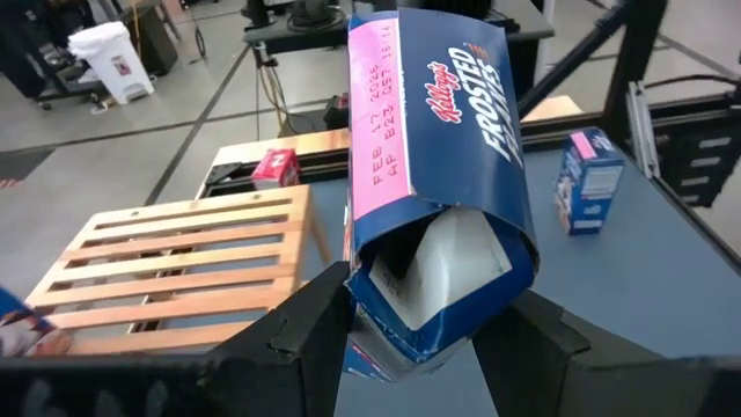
**Question:** longest dimension the blue cereal box located at (593,162)
**Answer:** Around 13.6 centimeters

**Question:** Before the grasp: does the blue cereal box located at (593,162) fit within a 3.3 centimeters grip aperture? Reply YES or NO.
**Answer:** NO

